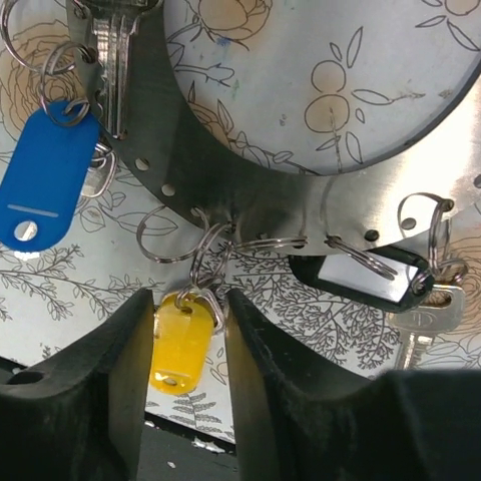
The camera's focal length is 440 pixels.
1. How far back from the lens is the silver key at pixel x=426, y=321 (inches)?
5.9 in.
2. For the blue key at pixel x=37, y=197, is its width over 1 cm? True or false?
true
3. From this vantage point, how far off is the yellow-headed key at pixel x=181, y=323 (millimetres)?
Looks like 159 mm.
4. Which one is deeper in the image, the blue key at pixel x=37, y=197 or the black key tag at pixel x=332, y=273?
The black key tag lies farther out.
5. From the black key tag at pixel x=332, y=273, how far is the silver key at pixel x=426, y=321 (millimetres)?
39 mm
